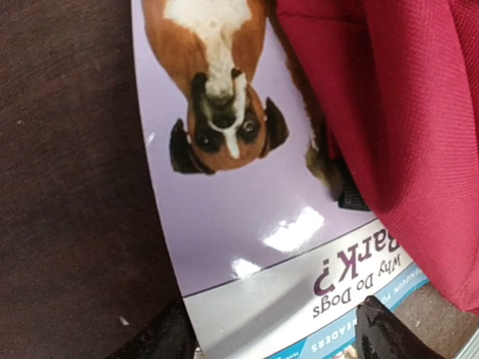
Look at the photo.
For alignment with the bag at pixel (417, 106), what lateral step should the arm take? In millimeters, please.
33 to the right
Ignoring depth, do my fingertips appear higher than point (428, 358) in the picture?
yes
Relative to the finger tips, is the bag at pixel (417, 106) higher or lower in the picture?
higher
